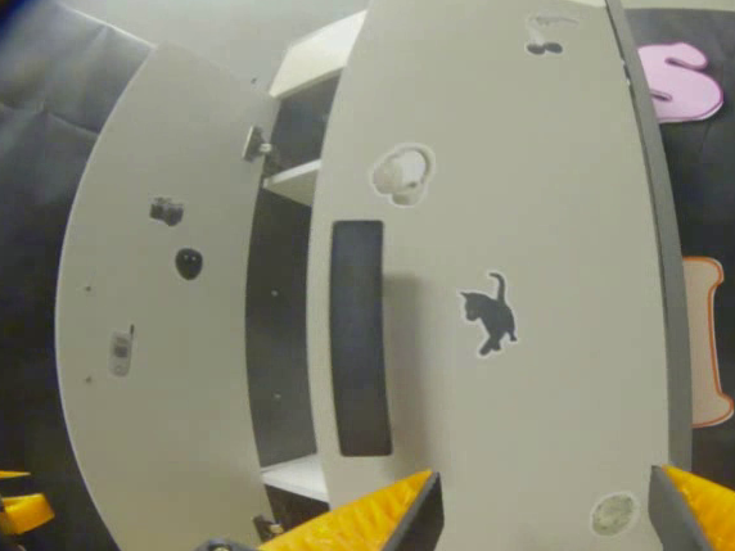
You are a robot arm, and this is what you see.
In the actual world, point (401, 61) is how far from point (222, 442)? Roughly 49 centimeters in a straight line.
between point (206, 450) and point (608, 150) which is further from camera Looks like point (206, 450).
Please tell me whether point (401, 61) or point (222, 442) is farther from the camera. point (222, 442)
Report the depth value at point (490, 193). 28 centimeters from the camera.
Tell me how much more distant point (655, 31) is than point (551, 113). About 27 centimeters further away.
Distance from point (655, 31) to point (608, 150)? 65 centimeters or so.
